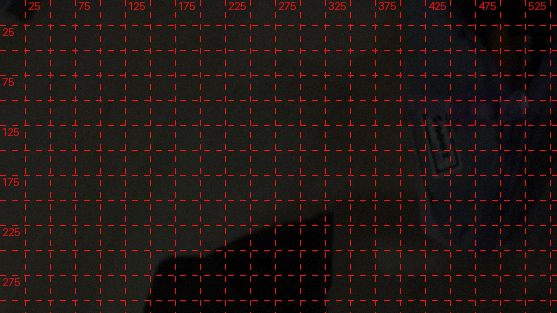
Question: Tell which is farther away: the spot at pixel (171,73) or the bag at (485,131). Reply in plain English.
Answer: The more distant is the spot at pixel (171,73).

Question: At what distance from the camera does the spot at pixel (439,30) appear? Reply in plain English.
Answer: Roughly 317 millimetres.

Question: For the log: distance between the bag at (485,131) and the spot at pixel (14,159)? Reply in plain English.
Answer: It's about 311 millimetres.

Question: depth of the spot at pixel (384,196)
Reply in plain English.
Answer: It's about 382 millimetres away.

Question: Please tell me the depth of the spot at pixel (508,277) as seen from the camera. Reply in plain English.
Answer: 359 millimetres or so.

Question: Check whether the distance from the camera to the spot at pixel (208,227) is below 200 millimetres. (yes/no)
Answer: no

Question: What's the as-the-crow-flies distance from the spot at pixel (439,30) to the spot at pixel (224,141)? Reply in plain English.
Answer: Roughly 159 millimetres in a straight line.

